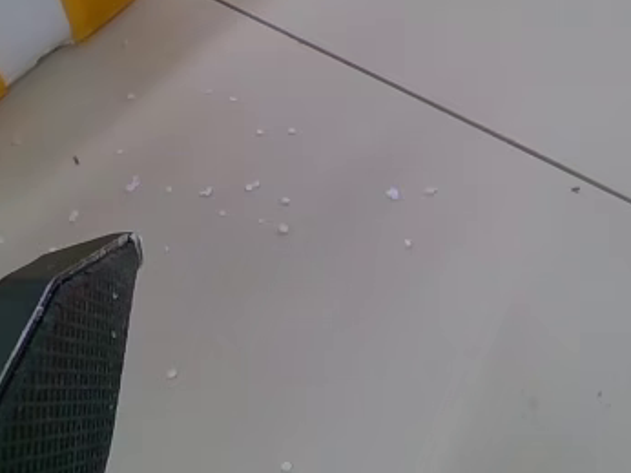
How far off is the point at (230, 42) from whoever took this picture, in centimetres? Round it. 29 cm.
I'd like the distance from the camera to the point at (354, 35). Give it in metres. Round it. About 0.28 m.
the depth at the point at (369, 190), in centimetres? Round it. Roughly 24 cm.
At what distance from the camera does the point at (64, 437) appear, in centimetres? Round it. Approximately 7 cm.
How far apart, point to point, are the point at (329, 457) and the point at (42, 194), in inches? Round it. roughly 5 in
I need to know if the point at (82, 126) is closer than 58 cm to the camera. Yep
